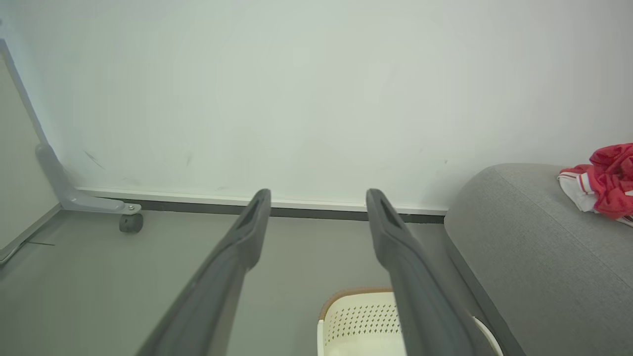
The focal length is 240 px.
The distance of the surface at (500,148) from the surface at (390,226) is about 845 millimeters.
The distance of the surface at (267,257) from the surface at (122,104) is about 536 millimeters.
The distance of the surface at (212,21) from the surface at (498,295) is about 857 millimeters.
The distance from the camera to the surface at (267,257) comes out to 673 millimeters.
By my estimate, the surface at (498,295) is 506 millimeters from the camera.
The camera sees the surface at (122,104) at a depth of 565 millimeters.
